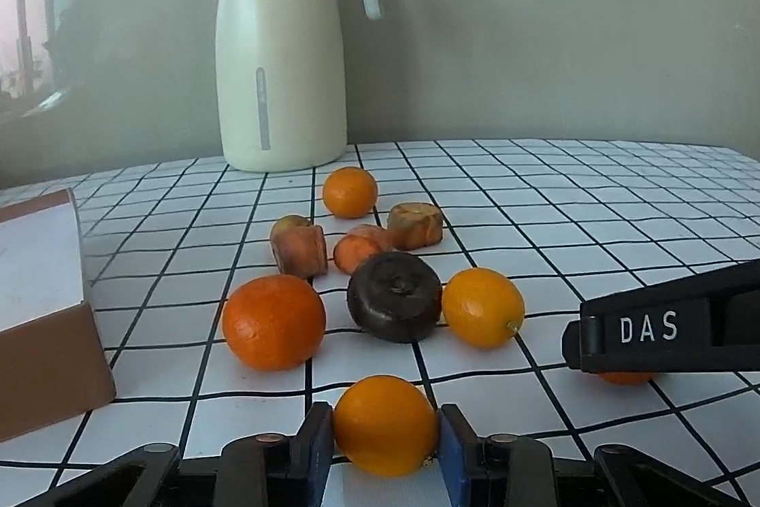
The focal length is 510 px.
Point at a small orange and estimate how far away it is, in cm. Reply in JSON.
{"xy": [349, 191], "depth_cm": 34.8}
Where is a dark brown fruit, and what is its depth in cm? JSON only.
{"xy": [395, 296], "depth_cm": 21.7}
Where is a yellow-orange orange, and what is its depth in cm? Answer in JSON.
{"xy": [384, 425], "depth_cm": 13.5}
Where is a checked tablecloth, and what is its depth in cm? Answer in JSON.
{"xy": [624, 204], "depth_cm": 38.7}
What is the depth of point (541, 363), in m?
0.207
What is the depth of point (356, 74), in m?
0.569
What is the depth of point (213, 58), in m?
0.539
